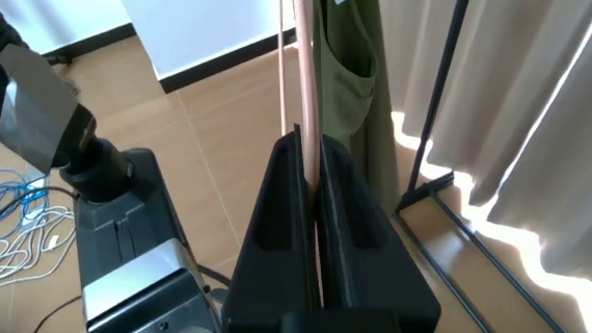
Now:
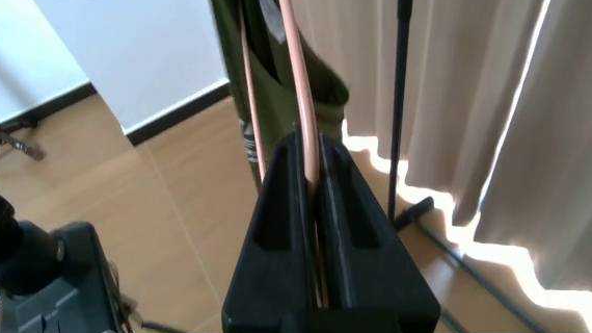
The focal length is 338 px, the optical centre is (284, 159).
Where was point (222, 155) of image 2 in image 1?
[252, 111]
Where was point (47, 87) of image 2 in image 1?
[86, 25]
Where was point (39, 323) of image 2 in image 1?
[112, 226]
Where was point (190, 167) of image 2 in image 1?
[220, 119]
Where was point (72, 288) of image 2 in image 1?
[139, 202]
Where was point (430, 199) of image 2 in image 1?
[452, 175]
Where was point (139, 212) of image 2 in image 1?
[168, 156]
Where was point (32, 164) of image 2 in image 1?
hidden
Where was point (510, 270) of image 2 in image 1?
[516, 250]
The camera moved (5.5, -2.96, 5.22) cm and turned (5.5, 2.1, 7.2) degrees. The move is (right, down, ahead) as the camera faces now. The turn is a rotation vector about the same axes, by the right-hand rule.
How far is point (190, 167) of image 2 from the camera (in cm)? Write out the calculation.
Same point in image 1: (220, 119)
Lens distortion: small
Corrected for the turn = (220, 119) rotated by (-5.5, -2.1, -7.2) degrees = (205, 160)
Disparity in x = 205 − 190 = 15 px
Pixels from centre = 205 − 284 = -79 px
Depth = (focal length × move right − pixels from centre × move ahead) / disparity = (338 × 5.5 − (-79) × 5.22) / 15 = (1859 − (-412.38)) / 15 = 2271.38 / 15 = 151.4 cm
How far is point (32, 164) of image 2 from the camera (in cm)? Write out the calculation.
Same point in image 1: hidden, so can't triangulate
Estimated depth ≈ 189.0 cm
